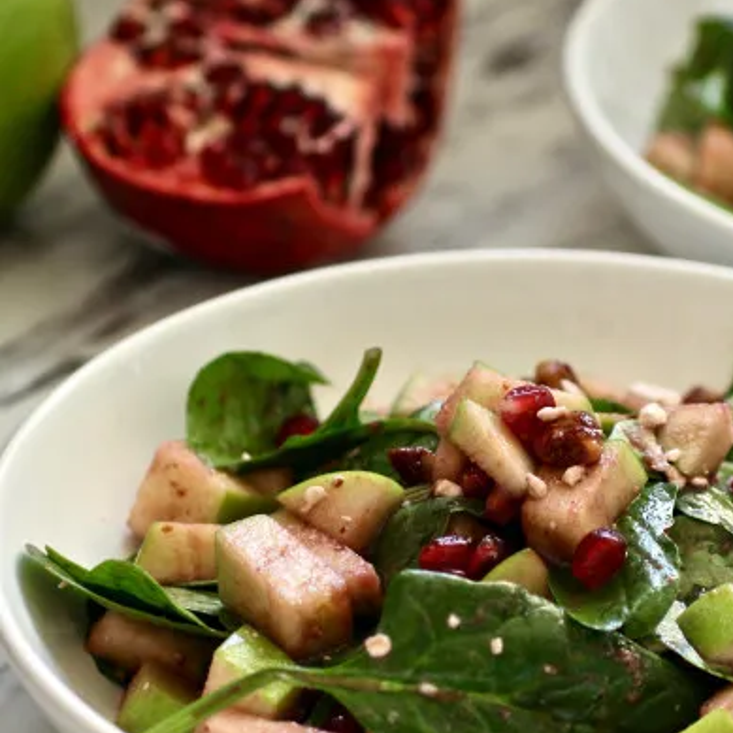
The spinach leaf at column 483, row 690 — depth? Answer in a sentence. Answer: The spinach leaf at column 483, row 690 sits 39.8 cm from the camera.
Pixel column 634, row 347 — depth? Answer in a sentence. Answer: Pixel column 634, row 347 sits 51.8 cm from the camera.
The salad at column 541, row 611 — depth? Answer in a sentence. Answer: The salad at column 541, row 611 sits 40.2 cm from the camera.
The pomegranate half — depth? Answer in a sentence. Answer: The pomegranate half sits 58.7 cm from the camera.
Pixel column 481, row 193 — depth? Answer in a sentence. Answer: Pixel column 481, row 193 sits 63.4 cm from the camera.
